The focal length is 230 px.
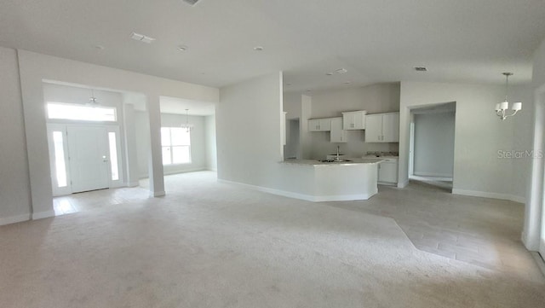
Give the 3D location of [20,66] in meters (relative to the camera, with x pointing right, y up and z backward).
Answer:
(-4.38, 1.51, -4.07)

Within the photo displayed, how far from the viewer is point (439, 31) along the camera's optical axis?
2.90m

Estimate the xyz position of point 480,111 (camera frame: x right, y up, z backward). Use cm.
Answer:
(491, 101, -554)

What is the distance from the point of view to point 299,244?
3.16m

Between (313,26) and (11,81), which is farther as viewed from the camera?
(11,81)

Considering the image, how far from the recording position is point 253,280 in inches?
93.3

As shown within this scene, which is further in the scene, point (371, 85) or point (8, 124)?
point (371, 85)

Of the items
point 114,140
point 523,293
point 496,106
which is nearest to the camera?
point 523,293

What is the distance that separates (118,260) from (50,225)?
89.0 inches

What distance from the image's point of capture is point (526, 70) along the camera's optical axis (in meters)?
4.04

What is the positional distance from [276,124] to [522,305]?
4.81 m

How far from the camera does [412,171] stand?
8.95m

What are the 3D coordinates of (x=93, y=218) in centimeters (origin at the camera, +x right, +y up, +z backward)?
(-329, -119, -431)

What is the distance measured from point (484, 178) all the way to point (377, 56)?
4.17 metres

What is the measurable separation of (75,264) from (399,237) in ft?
13.6

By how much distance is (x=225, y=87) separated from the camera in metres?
7.09

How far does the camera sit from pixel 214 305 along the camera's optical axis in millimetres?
2016

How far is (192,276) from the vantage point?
2.44 metres

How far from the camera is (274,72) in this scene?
223 inches

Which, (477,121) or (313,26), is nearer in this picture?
(313,26)

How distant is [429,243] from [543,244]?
1.15 m

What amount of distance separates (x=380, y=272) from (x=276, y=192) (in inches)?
147

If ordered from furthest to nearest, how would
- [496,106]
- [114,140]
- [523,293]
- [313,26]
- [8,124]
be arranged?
[114,140] → [496,106] → [8,124] → [313,26] → [523,293]
